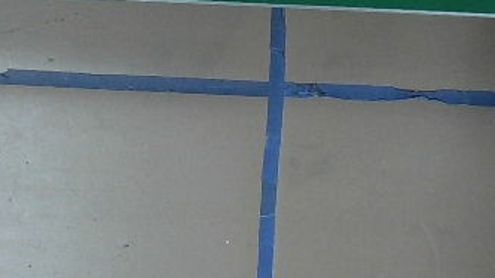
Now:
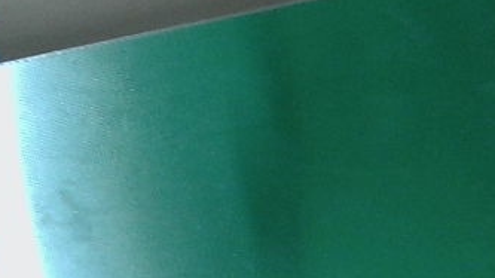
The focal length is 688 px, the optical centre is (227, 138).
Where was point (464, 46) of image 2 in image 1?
out of view
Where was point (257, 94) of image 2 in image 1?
out of view
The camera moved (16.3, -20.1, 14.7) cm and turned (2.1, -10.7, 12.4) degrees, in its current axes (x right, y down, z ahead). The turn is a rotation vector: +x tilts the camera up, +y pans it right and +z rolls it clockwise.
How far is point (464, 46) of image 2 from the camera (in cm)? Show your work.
Same point in image 1: out of view, so can't triangulate
Estimated depth ≈ 17.6 cm
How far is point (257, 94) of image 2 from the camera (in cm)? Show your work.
Same point in image 1: out of view, so can't triangulate
Estimated depth ≈ 18.6 cm
